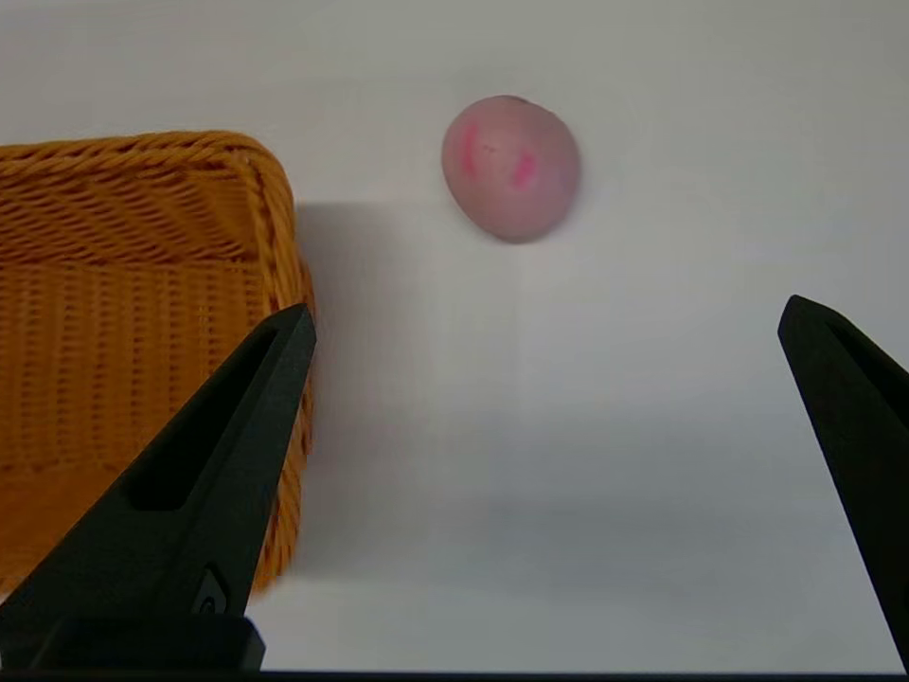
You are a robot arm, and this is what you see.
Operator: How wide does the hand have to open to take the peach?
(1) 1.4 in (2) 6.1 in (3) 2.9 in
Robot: 3
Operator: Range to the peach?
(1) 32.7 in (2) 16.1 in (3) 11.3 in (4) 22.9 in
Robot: 3
